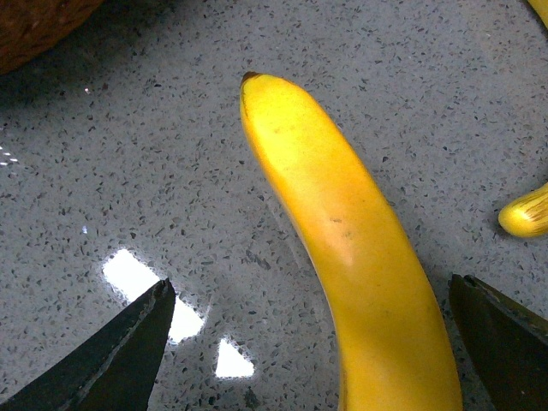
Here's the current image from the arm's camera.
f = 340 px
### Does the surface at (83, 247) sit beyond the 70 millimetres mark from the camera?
yes

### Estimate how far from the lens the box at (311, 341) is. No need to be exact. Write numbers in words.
not in frame

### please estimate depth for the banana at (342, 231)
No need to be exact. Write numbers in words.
one hundred six millimetres

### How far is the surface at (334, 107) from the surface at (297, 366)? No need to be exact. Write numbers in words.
one hundred eighteen millimetres

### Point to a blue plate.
not in this picture

